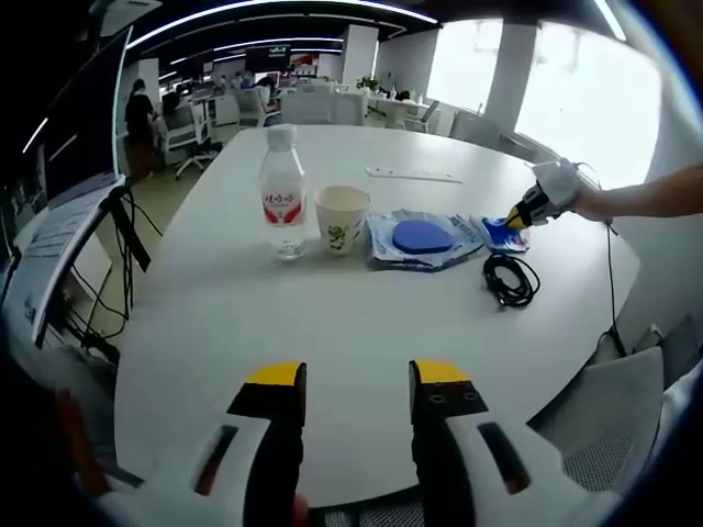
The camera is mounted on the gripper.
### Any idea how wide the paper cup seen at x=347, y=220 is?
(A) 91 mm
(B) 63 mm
B

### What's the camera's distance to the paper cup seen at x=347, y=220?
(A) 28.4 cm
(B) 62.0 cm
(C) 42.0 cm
A

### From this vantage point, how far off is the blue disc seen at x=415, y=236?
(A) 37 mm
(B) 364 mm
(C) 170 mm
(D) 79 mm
B

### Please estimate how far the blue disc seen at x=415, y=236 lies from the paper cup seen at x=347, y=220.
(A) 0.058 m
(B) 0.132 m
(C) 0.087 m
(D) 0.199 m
B

